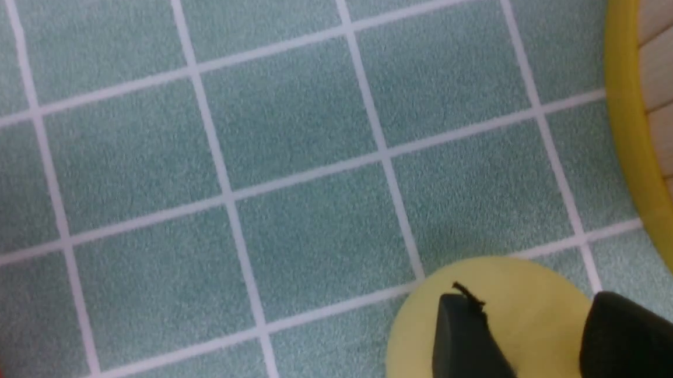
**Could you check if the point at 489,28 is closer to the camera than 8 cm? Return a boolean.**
false

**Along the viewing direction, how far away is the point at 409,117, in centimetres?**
16.1 cm

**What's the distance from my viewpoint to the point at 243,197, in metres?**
0.156 m

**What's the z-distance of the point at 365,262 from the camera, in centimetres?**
15.4 cm

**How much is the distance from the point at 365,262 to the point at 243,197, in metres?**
0.041 m

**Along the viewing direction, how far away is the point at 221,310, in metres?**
0.151 m

